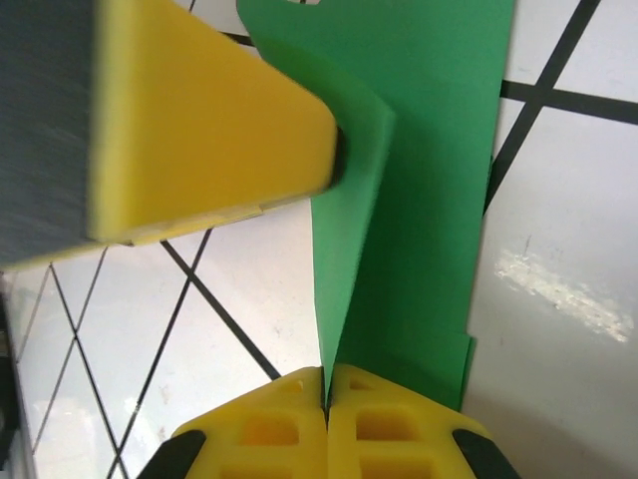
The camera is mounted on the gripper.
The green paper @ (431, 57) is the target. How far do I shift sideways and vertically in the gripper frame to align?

0.027 m right; 0.070 m up

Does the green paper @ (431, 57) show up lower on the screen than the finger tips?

no

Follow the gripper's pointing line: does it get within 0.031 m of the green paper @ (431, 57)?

no

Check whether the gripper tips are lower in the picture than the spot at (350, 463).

no

